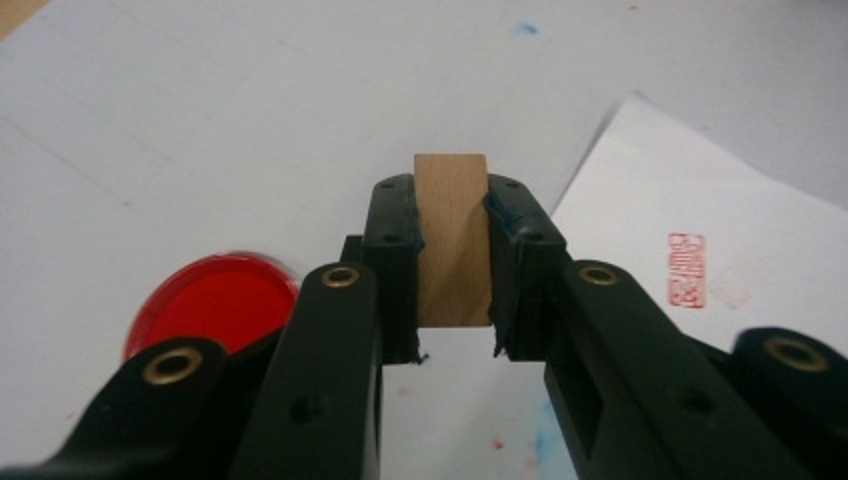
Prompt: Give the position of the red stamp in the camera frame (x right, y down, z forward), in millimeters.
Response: (113, 2, 185)

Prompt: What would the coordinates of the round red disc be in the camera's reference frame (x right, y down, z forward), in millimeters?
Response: (-82, 25, 179)

